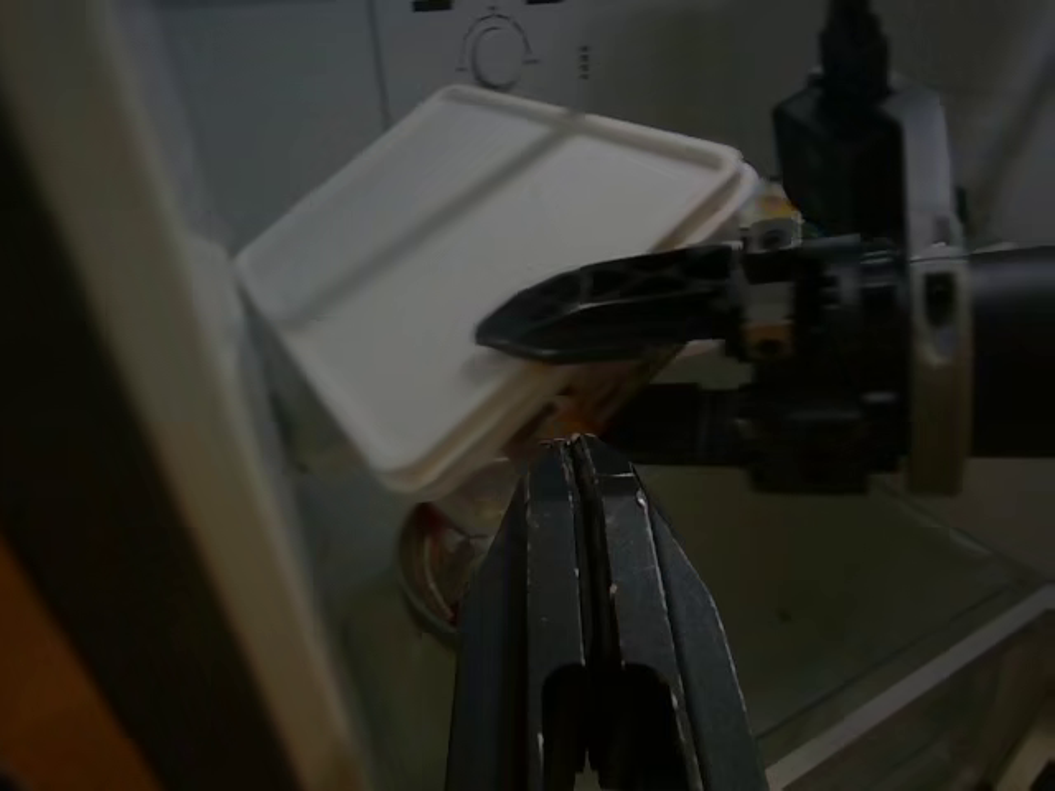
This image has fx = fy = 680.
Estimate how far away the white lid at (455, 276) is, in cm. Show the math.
Physical span: about 15.4 cm
Edge pixels: (318, 393), (634, 125)
Apparent span = sqrt((634 - 318)^2 + (393 - 125)^2) = 414 px
Distance = focal length * physical span / apparent span = 680 * 15.4 / 414 = 25.3 cm
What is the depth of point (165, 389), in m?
0.116
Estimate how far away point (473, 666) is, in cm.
7.0
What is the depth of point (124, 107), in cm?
10.2
